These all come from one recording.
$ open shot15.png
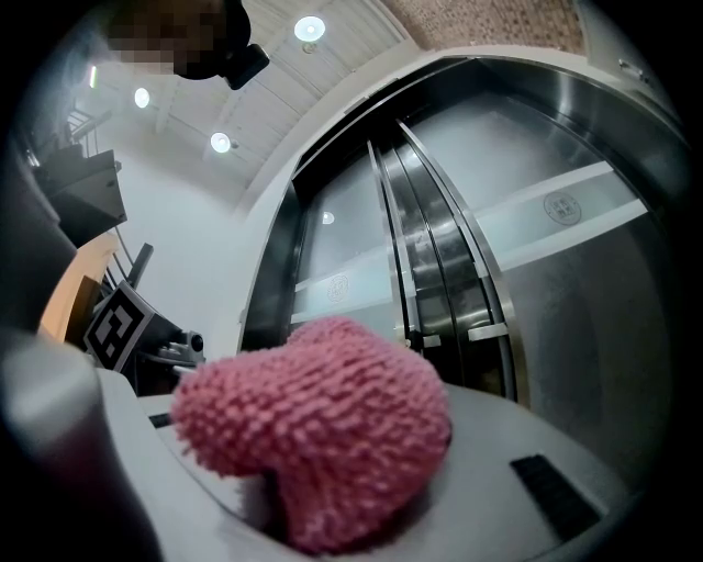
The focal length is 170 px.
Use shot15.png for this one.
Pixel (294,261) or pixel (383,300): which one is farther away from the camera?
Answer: pixel (294,261)
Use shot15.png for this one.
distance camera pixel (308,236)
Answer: 44.2 inches
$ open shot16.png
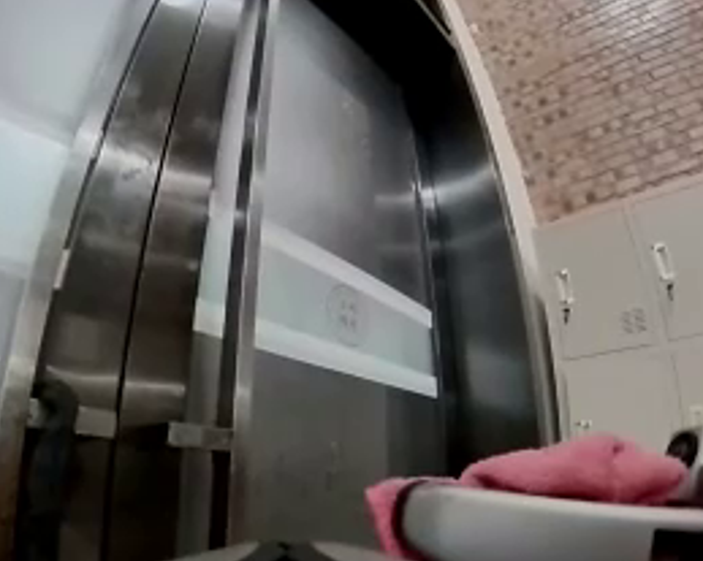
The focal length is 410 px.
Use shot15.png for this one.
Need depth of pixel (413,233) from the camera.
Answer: 22.1 inches
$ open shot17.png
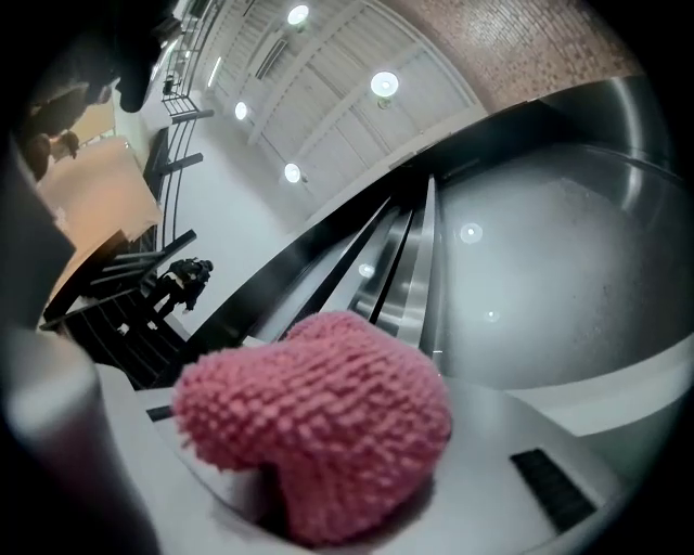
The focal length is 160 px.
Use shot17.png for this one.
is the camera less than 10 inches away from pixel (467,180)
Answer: no
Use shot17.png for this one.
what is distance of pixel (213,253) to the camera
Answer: 123.1 inches
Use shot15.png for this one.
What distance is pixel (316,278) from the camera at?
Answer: 34.5 inches
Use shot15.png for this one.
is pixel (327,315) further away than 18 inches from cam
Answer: yes
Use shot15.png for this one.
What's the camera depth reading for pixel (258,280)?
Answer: 35.8 inches
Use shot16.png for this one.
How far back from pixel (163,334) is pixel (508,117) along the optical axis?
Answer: 61.3 inches
